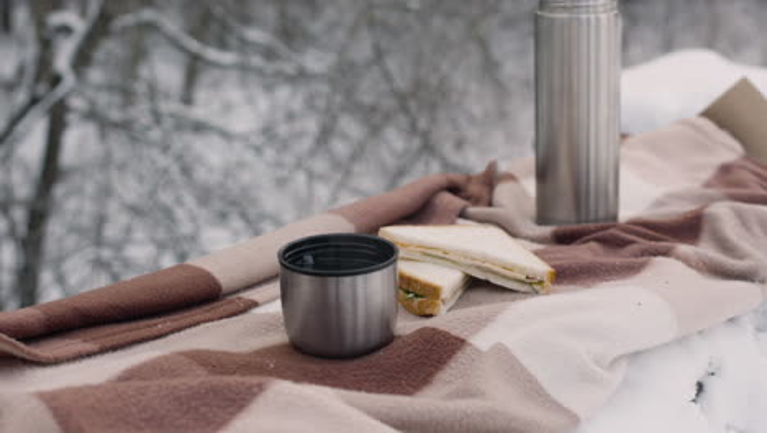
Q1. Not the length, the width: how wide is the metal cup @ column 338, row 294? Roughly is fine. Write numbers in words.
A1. three inches

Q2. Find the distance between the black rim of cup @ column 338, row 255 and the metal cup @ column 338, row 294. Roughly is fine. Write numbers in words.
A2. three inches

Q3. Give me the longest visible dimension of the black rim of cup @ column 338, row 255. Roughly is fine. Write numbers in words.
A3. three inches

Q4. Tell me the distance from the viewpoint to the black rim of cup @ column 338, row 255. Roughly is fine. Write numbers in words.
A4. thirty-eight inches

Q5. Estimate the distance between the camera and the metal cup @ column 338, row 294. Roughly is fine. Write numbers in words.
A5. thirty-five inches

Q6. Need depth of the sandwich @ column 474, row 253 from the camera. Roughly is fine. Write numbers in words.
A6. forty inches

